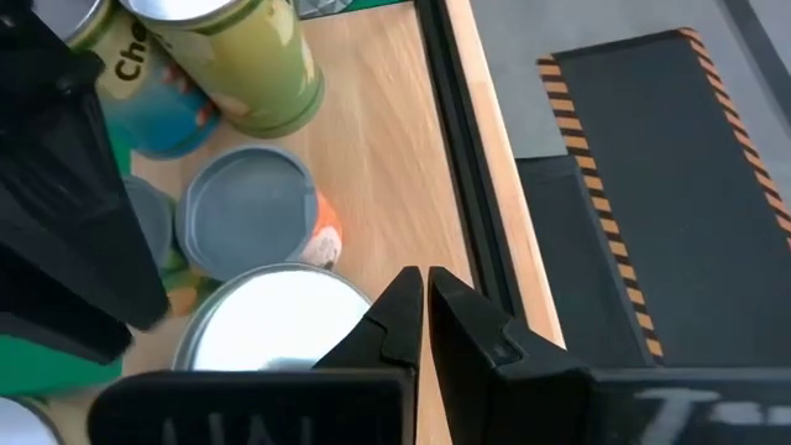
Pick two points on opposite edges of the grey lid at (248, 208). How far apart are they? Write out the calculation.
Physical span ~ 6.5 cm
Opposite edges: (176, 230), (314, 189)
Span in the image = sqrt((314 - 176)**2 + (230 - 189)**2) = 144 px
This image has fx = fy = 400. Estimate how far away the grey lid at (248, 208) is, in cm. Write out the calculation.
Depth = focal length * physical span / span in the image = 400 * 6.5 / 144 = 18.1 cm
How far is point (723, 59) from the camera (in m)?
1.249
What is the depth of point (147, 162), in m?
0.254
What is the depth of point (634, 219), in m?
1.120
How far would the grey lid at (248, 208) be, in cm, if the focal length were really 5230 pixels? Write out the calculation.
Depth = focal length * physical span / span in the image = 5230 * 6.5 / 144 = 236.1 cm
